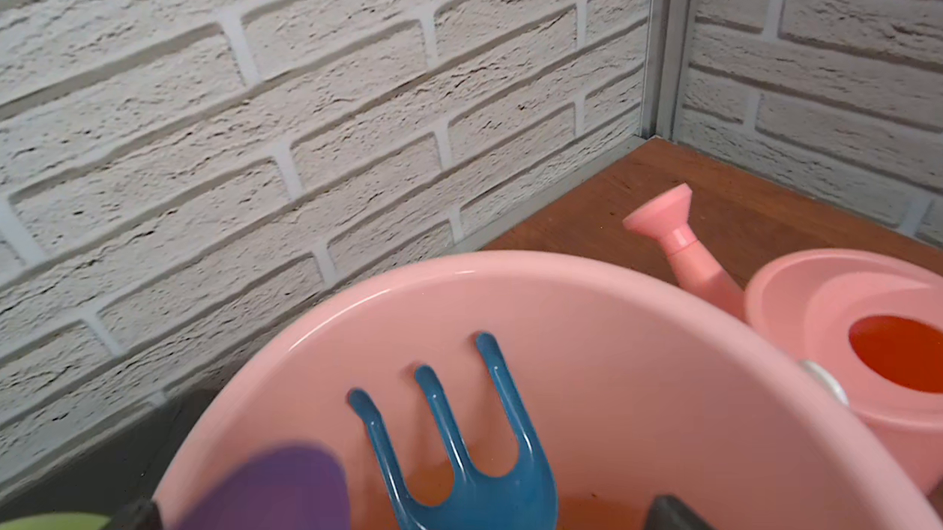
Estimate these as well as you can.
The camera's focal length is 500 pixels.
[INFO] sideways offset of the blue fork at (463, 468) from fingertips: right: 0.025 metres
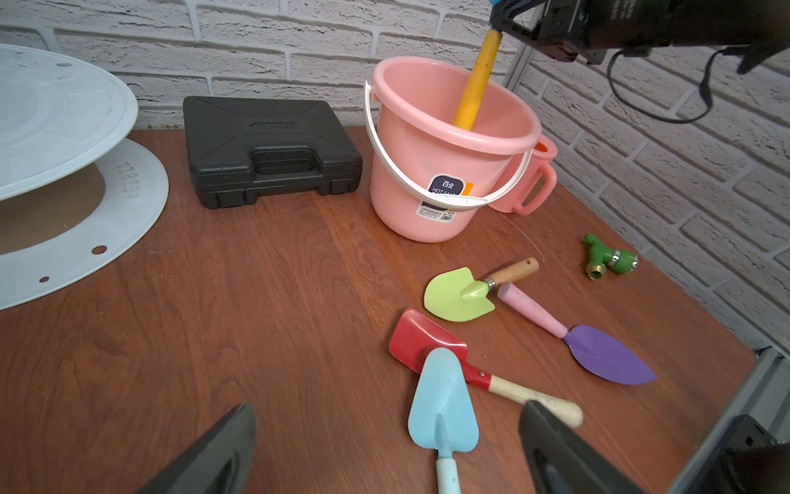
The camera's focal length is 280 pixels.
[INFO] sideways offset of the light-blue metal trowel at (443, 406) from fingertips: right: 0.053 metres
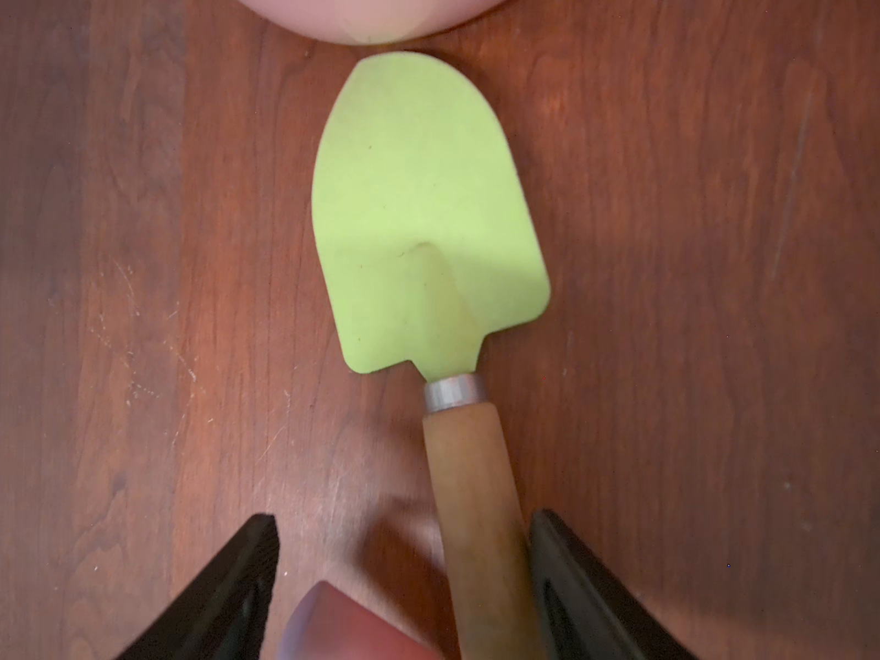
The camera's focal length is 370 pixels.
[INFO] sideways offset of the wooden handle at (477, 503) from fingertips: right: 0.016 metres
